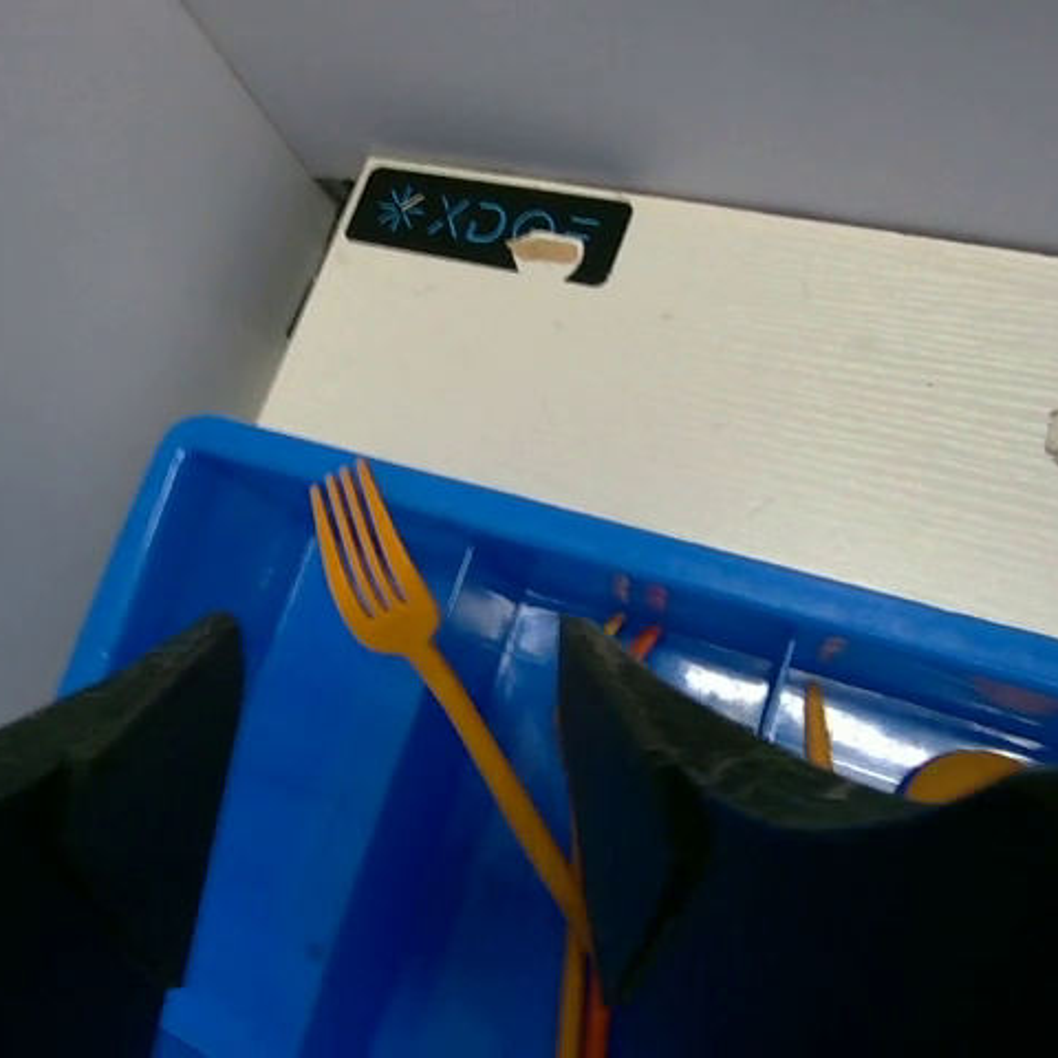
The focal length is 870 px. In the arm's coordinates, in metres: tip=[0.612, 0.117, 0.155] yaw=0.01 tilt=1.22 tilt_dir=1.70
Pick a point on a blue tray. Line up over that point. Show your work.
Blue tray: at (380, 920)
Spot straight below the gripper: (541, 717)
Error right in the image: about -0.044 m
Error up in the image: about -0.058 m
Image right, in the arm's axes = (cos(yaw), sin(yaw)) = (cos(0.01), sin(0.01)) = (1.000, 0.010)
Image up, in the arm's axes = (-sin(yaw), cos(yaw)) = (-0.010, 1.000)
Move = error right * image right + error up * image up = -0.044 * (1.000, 0.010) + (-0.058) * (-0.010, 1.000) = (-0.043, -0.058) m
New position = tip + move = (0.612, 0.117) + (-0.043, -0.058) = (0.569, 0.059) m
Length of the move = sqrt((-0.043)^2 + (-0.058)^2) = 0.072 m
Already lined up (within 0.02 m)? 0.072 >= 0.02, so no
